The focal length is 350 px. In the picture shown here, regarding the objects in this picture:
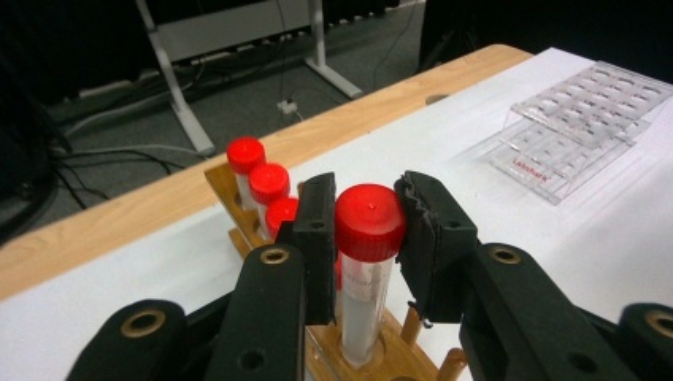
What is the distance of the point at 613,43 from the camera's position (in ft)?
3.065

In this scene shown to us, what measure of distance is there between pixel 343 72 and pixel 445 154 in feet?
5.207

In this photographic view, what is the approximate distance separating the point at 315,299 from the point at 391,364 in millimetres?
96

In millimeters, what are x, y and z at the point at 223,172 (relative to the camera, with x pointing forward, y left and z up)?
(248, 82, 14)

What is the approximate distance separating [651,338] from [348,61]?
6.701 ft

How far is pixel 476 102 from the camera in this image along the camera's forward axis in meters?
0.466

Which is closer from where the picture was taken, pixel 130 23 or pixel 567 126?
pixel 567 126

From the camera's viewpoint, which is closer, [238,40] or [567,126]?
[567,126]

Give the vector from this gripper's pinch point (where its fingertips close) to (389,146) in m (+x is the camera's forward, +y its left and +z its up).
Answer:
(0.290, -0.052, 0.059)

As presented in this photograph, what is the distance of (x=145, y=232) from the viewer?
1.145 feet

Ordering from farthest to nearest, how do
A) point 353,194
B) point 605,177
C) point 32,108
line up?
point 32,108
point 605,177
point 353,194

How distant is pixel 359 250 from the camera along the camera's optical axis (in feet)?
0.302

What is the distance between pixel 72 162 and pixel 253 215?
157.3cm

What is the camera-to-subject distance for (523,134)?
343 millimetres

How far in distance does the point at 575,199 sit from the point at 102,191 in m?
1.448

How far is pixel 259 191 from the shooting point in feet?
0.561

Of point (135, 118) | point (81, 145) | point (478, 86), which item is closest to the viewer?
point (478, 86)

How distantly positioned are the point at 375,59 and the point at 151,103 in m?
1.209

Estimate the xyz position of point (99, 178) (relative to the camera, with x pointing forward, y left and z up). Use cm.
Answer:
(132.6, 91.9, 4.9)

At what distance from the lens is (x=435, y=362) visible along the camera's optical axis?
233mm

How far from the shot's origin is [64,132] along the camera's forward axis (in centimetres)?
154.7

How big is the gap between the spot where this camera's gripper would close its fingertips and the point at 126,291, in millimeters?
258

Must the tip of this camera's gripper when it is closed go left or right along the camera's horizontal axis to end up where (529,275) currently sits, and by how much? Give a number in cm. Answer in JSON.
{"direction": "right", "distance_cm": 2.7}

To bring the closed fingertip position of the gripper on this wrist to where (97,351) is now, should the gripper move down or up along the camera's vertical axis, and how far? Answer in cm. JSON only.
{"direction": "down", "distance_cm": 1.7}

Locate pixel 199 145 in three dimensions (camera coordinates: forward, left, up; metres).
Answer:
(1.398, 0.558, 0.187)

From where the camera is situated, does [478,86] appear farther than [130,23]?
No

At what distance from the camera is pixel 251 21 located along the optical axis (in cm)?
157.3
